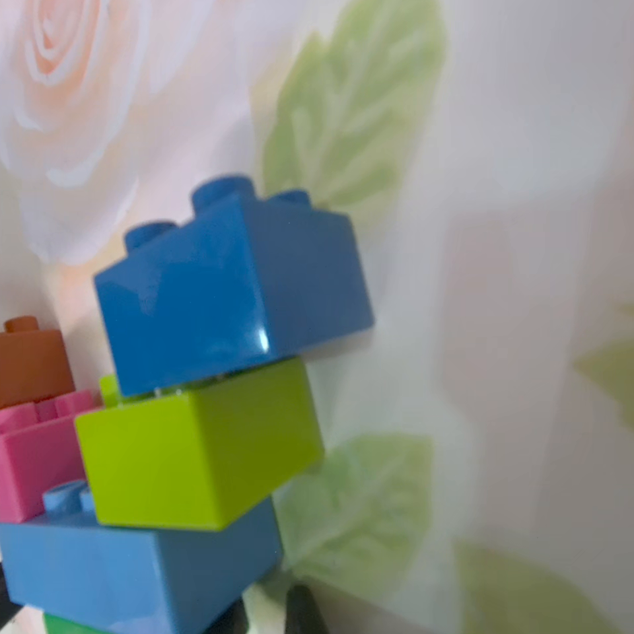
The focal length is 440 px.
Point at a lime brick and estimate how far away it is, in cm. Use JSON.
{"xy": [189, 454], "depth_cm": 7.5}
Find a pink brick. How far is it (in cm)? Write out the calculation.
Position in the image: (22, 454)
Endpoints: (20, 405), (42, 497)
Apparent size = sqrt((42 - 20)^2 + (497 - 405)^2) = 95 px
True size: about 2.4 cm
Depth = focal length * true size / apparent size = 440 * 2.4 / 95 = 11.1 cm
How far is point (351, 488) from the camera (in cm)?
8.7
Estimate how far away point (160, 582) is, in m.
0.08
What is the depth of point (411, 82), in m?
0.07
